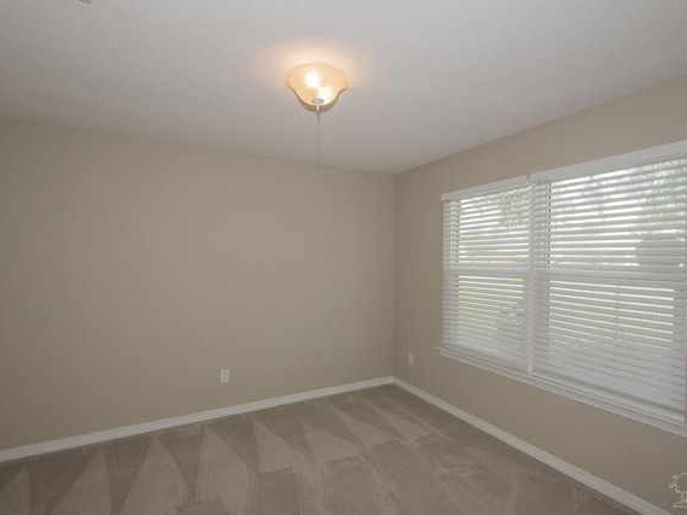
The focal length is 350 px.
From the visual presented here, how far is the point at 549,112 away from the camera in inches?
94.6

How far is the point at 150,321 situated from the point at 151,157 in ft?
4.62

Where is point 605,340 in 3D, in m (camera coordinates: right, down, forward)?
(1.69, 0.54, 2.21)

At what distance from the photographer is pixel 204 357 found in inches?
128

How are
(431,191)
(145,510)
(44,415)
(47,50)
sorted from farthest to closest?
(431,191), (44,415), (145,510), (47,50)

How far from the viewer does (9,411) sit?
8.60 ft

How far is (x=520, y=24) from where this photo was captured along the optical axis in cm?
151

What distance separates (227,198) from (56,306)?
157 centimetres

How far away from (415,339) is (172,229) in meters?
2.70

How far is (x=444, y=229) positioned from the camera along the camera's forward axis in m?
3.50

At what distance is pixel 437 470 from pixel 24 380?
3079 millimetres

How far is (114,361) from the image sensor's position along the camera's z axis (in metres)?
2.93

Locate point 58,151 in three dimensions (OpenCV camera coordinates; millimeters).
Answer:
(-2177, -814, 2747)

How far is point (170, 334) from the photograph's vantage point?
314cm

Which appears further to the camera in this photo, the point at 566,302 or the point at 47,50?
the point at 566,302

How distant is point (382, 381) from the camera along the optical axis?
417 cm

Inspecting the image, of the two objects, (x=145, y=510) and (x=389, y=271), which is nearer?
(x=145, y=510)

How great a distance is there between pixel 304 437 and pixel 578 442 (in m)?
2.02

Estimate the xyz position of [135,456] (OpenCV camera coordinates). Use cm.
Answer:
(-154, 148, 266)

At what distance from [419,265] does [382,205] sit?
881 mm

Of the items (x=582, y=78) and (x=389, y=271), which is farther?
(x=389, y=271)

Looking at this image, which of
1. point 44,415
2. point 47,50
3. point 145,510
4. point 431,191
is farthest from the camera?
point 431,191

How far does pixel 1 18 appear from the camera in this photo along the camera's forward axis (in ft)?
5.07
